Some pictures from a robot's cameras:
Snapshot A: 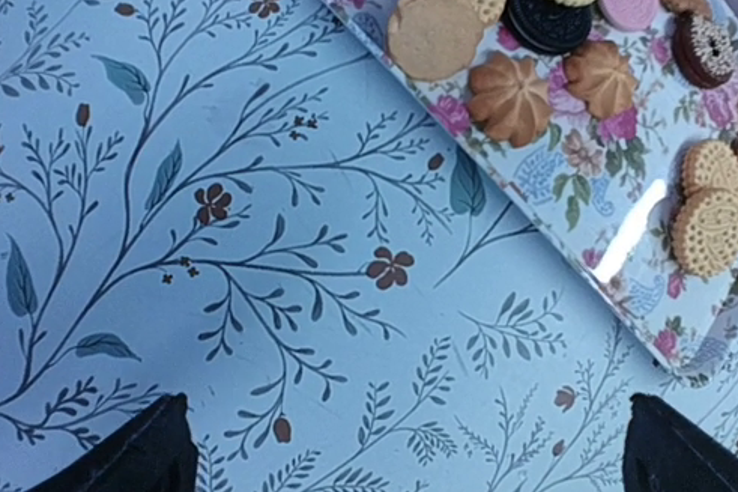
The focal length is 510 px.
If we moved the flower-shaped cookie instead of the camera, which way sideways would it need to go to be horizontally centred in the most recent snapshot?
left
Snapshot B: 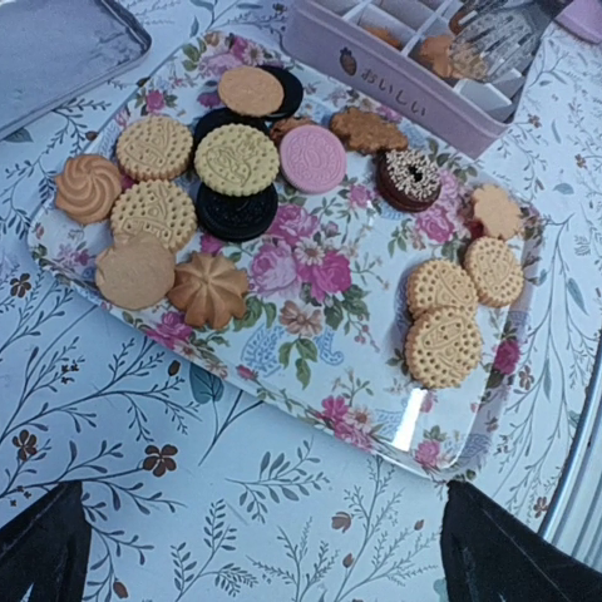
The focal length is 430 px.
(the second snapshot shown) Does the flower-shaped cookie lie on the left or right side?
left
